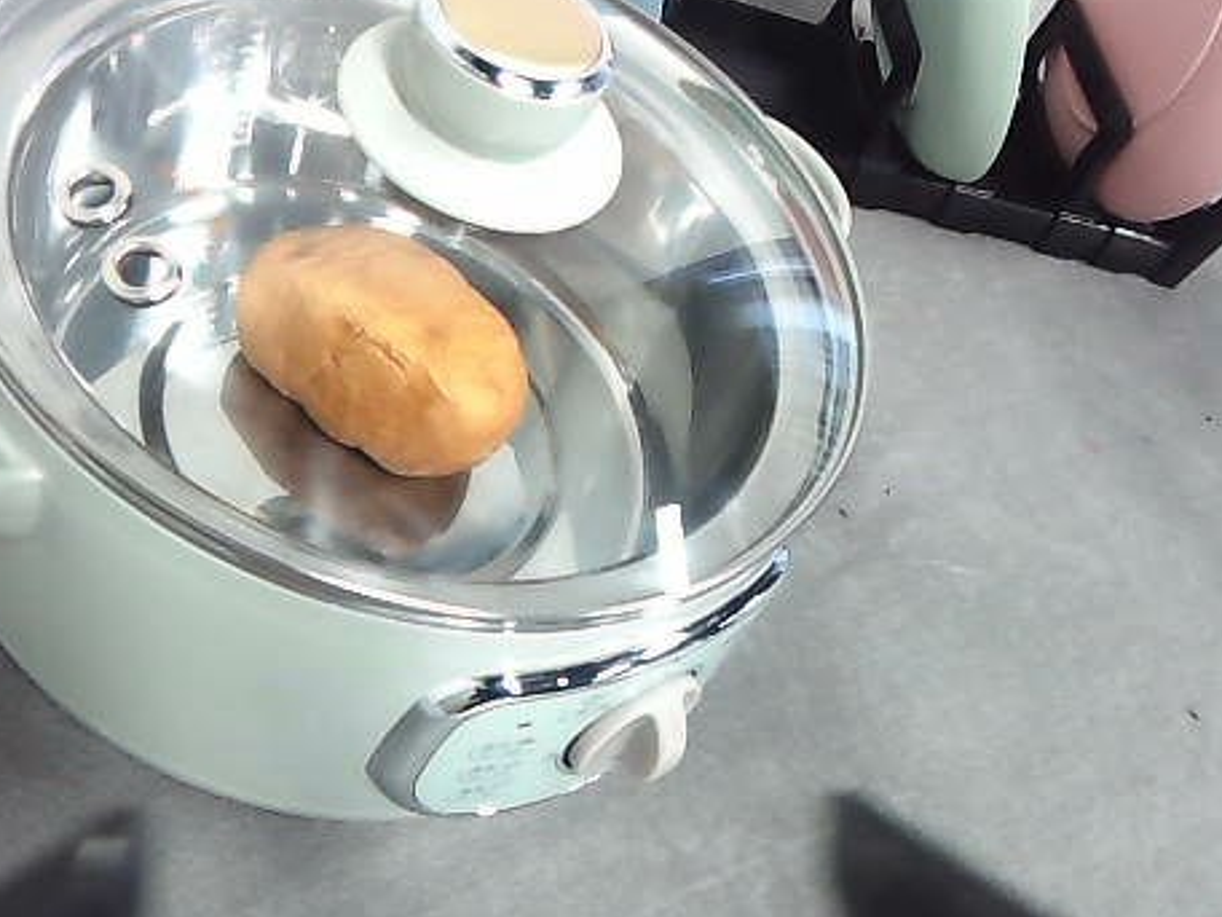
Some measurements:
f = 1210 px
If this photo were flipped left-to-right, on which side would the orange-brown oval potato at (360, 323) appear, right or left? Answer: right
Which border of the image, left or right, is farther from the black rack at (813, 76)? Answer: left
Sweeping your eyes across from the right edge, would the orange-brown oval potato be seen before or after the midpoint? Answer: after
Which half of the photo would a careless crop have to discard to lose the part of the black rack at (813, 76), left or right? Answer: right
